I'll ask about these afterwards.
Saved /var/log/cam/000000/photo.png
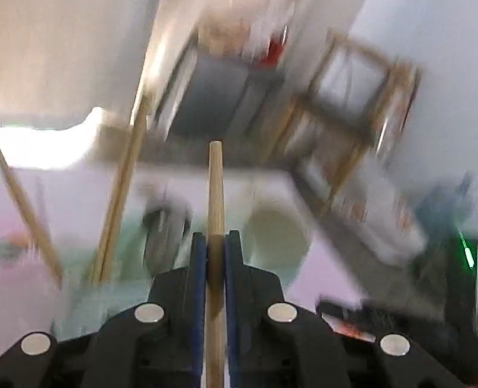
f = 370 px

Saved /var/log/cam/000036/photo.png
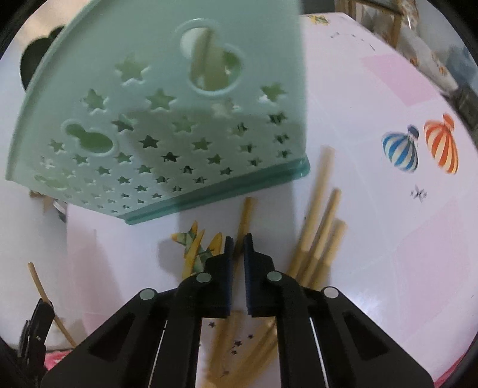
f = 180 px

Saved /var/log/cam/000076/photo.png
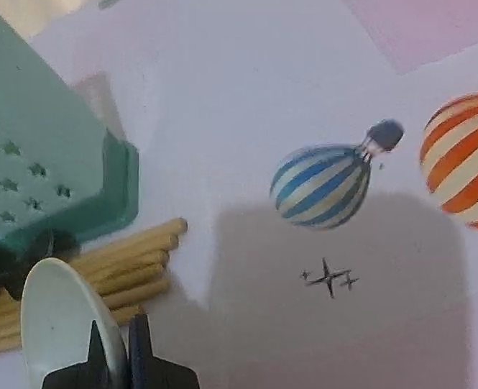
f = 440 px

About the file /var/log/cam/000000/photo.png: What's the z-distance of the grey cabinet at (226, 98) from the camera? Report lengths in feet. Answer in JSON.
{"value_ft": 5.1}
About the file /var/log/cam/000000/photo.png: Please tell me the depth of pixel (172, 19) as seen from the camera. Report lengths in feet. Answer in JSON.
{"value_ft": 4.5}
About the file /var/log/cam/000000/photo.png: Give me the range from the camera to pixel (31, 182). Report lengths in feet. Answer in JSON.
{"value_ft": 1.3}
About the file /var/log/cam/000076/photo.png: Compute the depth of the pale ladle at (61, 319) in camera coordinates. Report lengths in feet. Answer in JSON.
{"value_ft": 0.4}
